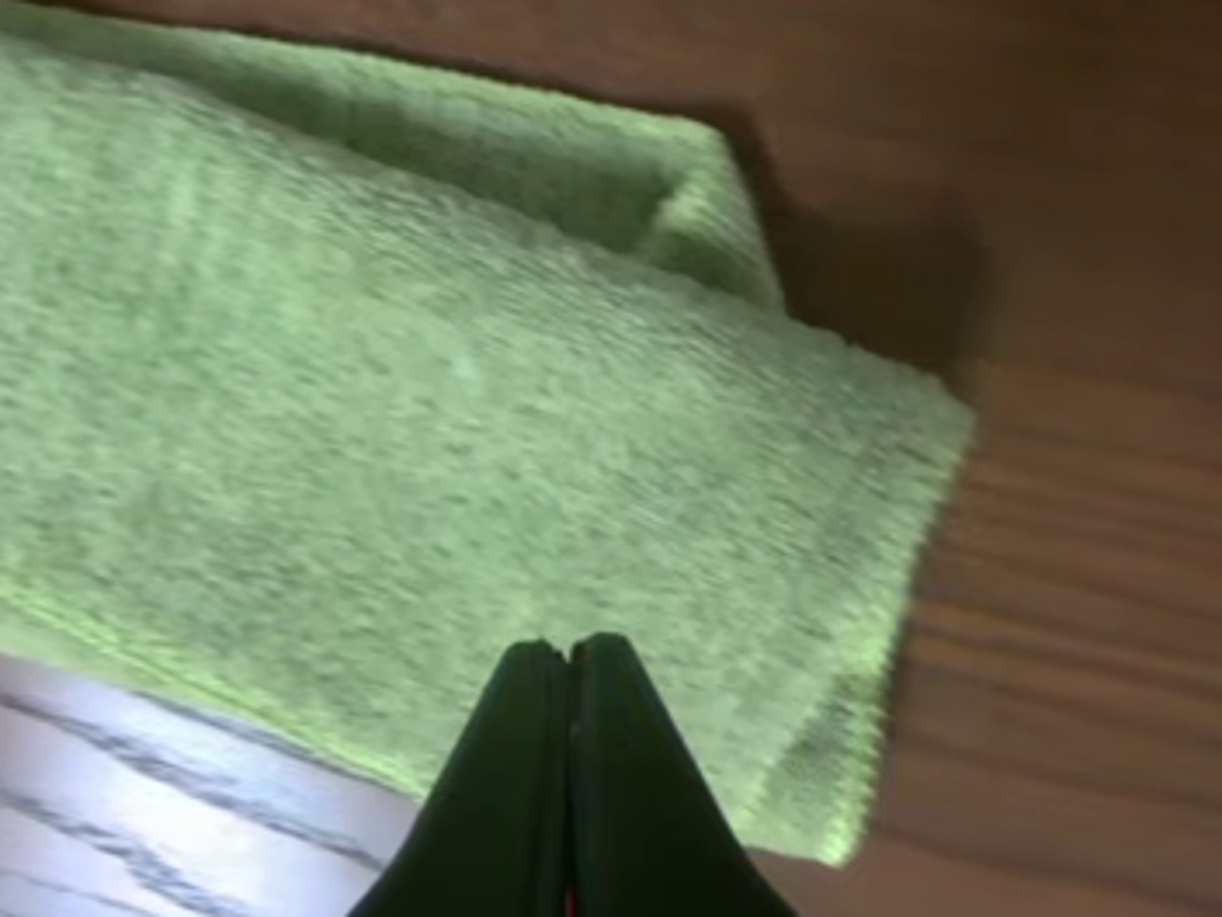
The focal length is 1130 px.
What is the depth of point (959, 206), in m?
0.184
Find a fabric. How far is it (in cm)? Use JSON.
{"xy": [220, 366], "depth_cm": 18.3}
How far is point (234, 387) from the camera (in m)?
0.183
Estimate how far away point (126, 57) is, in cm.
19.4
